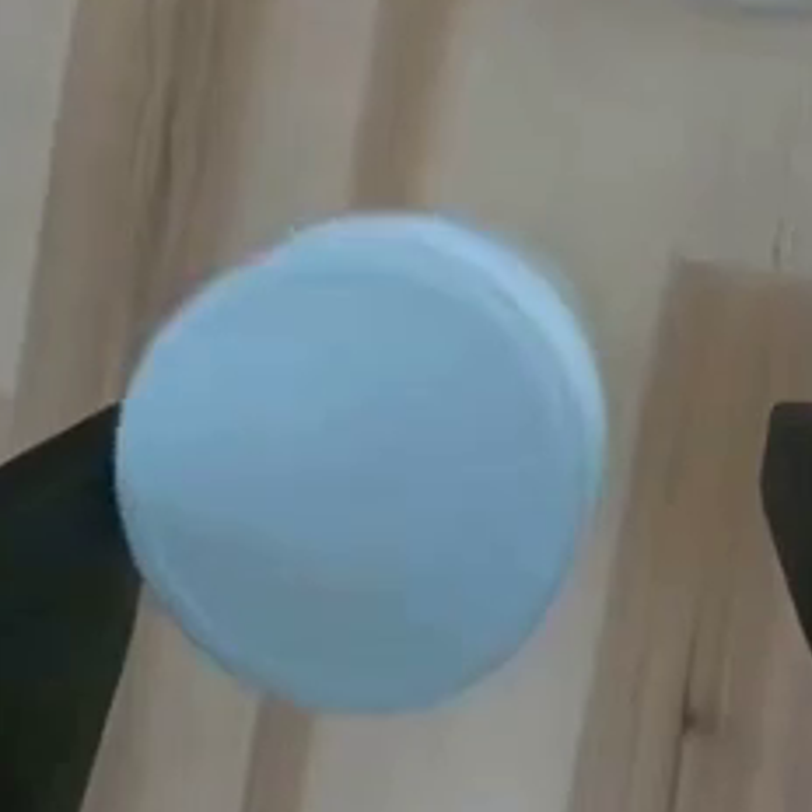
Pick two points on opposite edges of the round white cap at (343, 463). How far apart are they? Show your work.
Real span ≈ 3.6 cm
Opposite edges: (117, 463), (600, 463)
Span in the image = 600 - 117 = 483 px
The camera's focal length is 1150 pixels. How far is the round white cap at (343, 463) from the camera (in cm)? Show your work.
Depth = focal length · real span / span in the image = 1150 · 3.6 / 483 = 8.6 cm
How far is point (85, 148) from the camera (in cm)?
16.2
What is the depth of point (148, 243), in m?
0.16
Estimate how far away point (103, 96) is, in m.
0.16
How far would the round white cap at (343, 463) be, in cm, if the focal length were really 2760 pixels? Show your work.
Depth = focal length · real span / span in the image = 2760 · 3.6 / 483 = 20.6 cm
